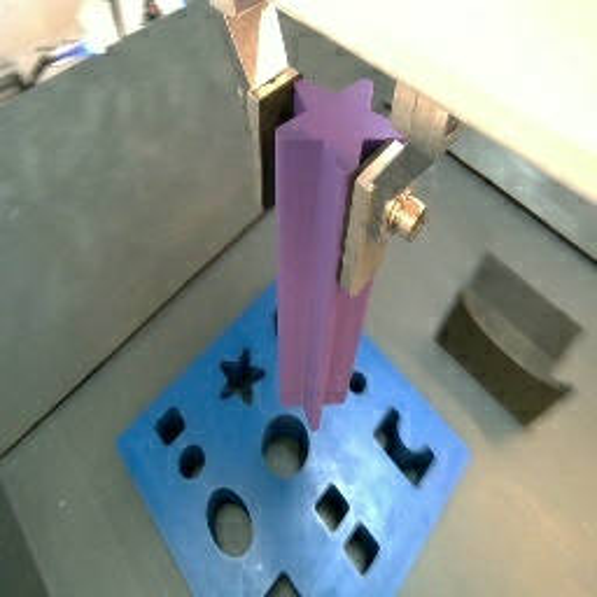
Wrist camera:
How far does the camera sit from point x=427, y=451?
about 32.9 cm
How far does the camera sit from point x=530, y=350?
about 36.2 cm
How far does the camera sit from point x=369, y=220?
about 11.8 cm
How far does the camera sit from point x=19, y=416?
about 36.3 cm
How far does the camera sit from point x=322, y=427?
about 33.2 cm
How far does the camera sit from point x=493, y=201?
about 53.5 cm
